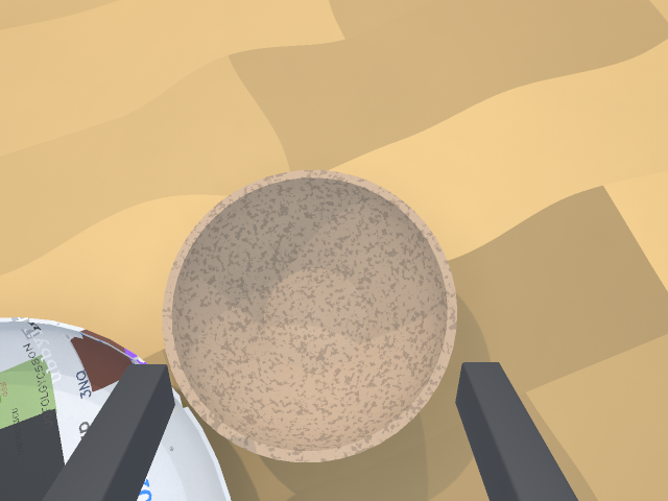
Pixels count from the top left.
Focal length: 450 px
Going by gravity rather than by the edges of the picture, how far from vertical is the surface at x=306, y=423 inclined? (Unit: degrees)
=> 39
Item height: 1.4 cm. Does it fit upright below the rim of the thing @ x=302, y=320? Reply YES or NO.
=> YES
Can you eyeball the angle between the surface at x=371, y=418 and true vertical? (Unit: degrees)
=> 31
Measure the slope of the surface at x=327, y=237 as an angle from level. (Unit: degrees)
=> 43
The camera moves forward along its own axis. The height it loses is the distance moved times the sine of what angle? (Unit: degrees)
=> 72
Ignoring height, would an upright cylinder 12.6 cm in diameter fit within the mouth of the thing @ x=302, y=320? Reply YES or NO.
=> NO
